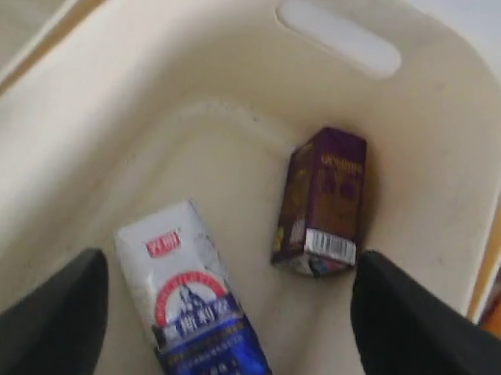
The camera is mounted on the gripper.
**wondering how long the dark purple carton at [316, 233] is**
9.1 centimeters

